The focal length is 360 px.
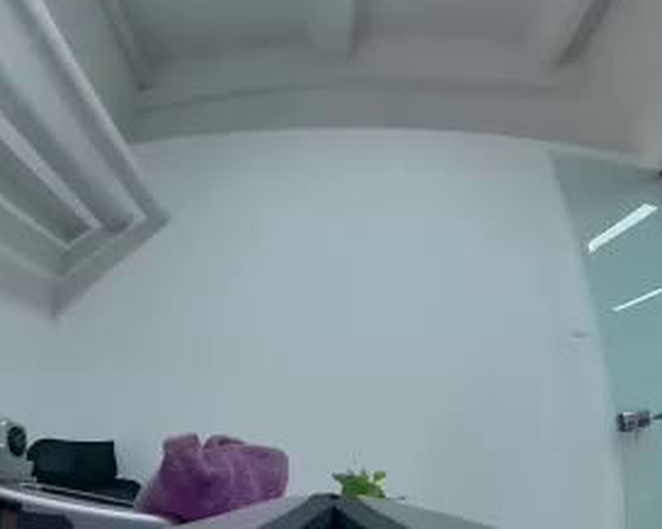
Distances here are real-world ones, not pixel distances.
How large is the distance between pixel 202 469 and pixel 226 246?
4.852 ft

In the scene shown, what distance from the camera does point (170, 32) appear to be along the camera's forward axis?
2.075m

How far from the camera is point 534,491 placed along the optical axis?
3.796ft

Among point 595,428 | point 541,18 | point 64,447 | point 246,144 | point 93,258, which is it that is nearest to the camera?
point 64,447

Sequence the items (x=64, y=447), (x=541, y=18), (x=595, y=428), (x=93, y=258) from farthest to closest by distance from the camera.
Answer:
(x=541, y=18)
(x=93, y=258)
(x=595, y=428)
(x=64, y=447)

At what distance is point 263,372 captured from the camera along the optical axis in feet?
4.416

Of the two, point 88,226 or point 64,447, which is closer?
point 64,447

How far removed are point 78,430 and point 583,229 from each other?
2469mm

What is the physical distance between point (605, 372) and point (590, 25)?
2.428 meters

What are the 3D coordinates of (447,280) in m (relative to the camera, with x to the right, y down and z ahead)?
(0.496, 0.060, 1.523)

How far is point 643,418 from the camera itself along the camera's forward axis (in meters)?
1.159

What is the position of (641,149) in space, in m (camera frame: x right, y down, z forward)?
(1.942, -0.802, 1.900)

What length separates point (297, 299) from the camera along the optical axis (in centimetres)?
147.0

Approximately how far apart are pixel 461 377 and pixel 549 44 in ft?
7.721

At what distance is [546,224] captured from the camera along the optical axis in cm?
166.0

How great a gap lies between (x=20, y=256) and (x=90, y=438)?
0.827 meters

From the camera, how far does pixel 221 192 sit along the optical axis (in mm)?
1678

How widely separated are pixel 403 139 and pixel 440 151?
19.3 cm

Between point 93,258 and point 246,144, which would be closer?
point 93,258

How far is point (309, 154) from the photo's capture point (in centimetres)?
177.8

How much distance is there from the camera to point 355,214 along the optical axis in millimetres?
1641

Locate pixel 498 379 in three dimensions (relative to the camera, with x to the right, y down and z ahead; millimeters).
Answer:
(681, 453, 1349)

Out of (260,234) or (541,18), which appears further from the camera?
(541,18)
